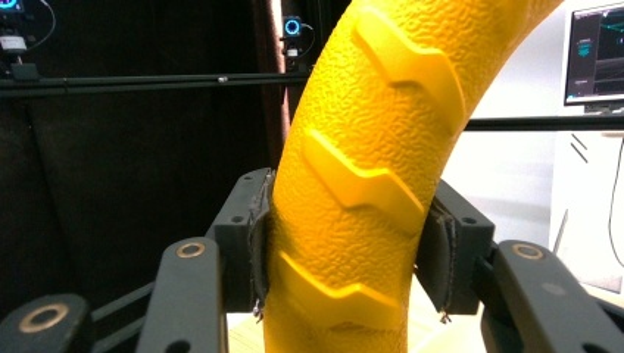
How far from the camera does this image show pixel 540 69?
1312 mm

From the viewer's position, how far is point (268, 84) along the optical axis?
4.325 ft

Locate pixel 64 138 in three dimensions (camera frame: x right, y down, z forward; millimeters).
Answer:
(-681, -102, 874)

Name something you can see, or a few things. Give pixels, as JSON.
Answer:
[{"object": "yellow ring", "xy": [361, 191]}]

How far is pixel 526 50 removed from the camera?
1.331 m

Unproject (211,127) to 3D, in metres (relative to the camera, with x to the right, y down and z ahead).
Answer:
(-0.363, -0.177, 1.158)

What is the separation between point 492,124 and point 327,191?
108.6 cm

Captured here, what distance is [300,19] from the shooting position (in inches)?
51.63

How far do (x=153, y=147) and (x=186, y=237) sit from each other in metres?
0.332

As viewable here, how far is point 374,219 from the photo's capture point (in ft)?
0.219

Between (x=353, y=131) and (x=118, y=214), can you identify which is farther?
(x=118, y=214)

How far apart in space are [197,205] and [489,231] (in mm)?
1173

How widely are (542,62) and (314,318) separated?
64.35 inches

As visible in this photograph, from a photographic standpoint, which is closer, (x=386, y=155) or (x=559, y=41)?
(x=386, y=155)

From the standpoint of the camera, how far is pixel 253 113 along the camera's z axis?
4.250ft

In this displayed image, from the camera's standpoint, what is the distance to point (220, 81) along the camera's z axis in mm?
1052

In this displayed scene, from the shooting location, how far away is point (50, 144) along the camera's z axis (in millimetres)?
856

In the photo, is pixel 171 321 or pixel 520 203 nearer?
pixel 171 321
